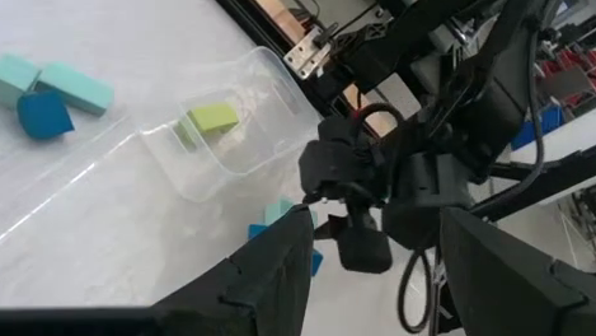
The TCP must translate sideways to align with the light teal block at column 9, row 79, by 28.3 centimetres to the left.
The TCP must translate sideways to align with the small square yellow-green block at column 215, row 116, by 15.9 centimetres to the left.
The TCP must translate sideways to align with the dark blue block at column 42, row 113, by 26.5 centimetres to the left.
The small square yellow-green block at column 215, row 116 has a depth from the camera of 48.0 centimetres.
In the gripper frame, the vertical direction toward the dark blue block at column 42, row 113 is down.
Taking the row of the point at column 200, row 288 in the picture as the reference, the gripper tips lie above it.
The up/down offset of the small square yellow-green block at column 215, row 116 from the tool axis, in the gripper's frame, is 7.0 centimetres down.
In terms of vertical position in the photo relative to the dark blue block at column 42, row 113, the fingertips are further down.
